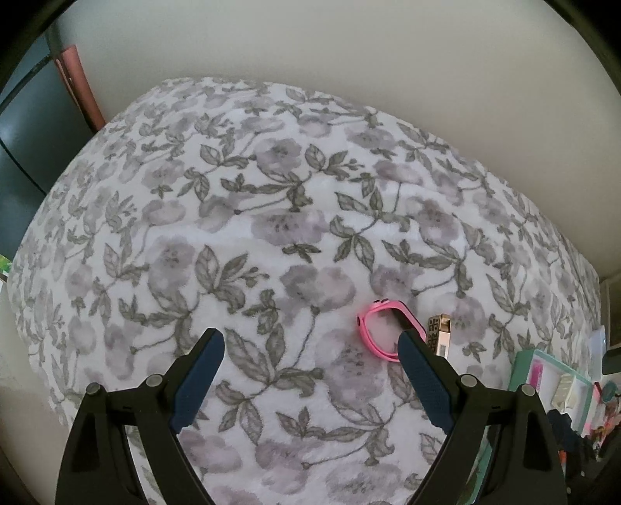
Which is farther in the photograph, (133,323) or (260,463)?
(133,323)

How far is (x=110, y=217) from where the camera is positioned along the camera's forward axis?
245 mm

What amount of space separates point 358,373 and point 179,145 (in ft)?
1.27

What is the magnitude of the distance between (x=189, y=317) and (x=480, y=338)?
0.31 metres

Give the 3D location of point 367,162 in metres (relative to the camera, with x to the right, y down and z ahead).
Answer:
(0.076, -0.136, 0.285)

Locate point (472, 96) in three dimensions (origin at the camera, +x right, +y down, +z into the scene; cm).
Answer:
(26.8, -28.0, 24.6)

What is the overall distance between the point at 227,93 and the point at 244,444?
0.54 metres

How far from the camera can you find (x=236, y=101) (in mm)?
339

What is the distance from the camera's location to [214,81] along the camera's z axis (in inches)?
15.03

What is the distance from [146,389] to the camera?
0.06 meters

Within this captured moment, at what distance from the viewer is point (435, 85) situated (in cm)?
26.7

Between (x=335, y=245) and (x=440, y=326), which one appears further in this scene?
(x=335, y=245)

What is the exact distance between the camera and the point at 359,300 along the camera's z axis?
219mm

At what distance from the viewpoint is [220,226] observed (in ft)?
0.78

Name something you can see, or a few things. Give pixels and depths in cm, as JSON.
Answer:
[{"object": "floral bedspread", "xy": [272, 241], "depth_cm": 23.6}]

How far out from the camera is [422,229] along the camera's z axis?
0.24m

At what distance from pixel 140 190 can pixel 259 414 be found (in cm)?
31.8

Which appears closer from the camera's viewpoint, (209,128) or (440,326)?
(440,326)
